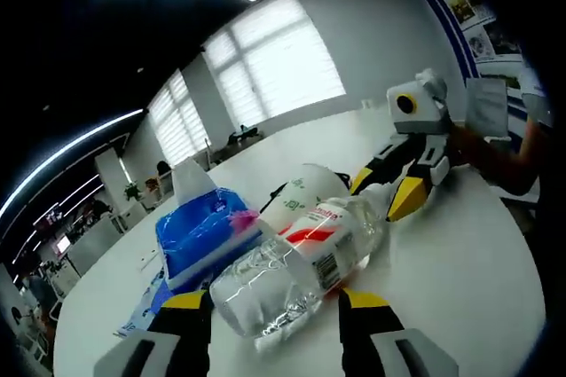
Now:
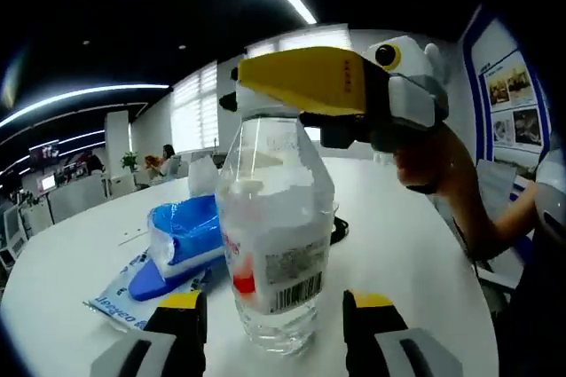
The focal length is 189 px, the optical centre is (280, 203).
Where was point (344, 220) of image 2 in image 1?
[344, 173]
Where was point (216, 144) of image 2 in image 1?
[208, 143]
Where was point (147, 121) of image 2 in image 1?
[135, 148]
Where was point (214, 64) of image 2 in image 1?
[177, 72]
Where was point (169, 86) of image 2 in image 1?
[144, 109]
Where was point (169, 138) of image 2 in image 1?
[161, 156]
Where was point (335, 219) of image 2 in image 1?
[336, 174]
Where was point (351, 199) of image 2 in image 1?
[349, 149]
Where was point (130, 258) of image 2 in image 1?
[151, 278]
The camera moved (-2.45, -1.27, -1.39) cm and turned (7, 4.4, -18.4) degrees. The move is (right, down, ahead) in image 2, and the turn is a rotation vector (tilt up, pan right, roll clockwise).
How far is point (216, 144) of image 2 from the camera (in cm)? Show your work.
Match in image 1: (208, 143)
Lens distortion: too large to triangulate
Estimated depth ≈ 335.2 cm
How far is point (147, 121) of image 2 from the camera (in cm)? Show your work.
Match in image 1: (135, 148)
Lens distortion: too large to triangulate
Estimated depth ≈ 419.5 cm
